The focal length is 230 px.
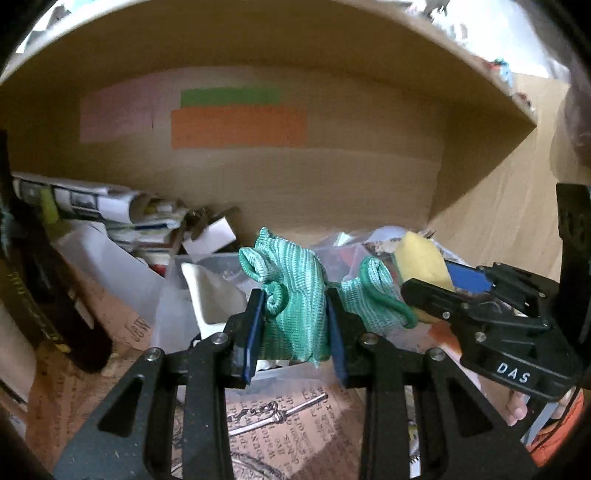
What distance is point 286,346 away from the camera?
0.321 feet

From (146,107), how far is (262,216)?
10.47 inches

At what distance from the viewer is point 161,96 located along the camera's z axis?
0.238 m

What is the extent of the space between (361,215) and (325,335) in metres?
0.361

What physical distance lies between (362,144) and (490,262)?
32.9cm

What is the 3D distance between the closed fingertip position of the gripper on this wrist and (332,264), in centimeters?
21.2

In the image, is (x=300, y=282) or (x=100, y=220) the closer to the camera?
(x=300, y=282)

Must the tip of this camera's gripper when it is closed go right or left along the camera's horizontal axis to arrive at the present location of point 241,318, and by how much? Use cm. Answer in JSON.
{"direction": "left", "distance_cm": 2.4}

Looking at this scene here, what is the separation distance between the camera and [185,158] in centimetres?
29.8

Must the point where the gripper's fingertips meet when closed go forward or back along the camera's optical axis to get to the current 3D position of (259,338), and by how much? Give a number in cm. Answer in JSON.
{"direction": "back", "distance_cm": 3.9}

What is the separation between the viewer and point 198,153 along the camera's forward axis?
30.0cm

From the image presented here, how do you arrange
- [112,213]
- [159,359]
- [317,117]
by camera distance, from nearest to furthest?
[159,359] → [112,213] → [317,117]

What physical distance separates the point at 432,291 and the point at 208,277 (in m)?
0.159

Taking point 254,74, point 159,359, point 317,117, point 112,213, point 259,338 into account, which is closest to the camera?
point 159,359

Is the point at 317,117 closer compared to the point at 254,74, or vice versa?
the point at 254,74

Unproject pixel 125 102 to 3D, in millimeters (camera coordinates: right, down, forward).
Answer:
(-255, -204, 220)

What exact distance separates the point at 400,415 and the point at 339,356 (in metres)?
0.037

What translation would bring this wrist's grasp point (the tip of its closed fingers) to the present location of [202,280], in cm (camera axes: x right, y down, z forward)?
(-6.9, -0.5, 2.5)

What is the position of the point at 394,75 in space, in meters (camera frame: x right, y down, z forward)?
(0.140, -0.232, 0.238)

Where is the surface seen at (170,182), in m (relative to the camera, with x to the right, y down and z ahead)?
(-0.195, -0.087, 0.308)

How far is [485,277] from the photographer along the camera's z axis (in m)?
0.128

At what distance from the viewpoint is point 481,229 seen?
0.326m

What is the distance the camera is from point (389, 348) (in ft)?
0.229

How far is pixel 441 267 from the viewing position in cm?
13.7

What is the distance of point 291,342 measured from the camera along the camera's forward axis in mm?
98

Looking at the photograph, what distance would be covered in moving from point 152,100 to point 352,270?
1.310 ft

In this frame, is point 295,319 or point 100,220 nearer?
point 295,319
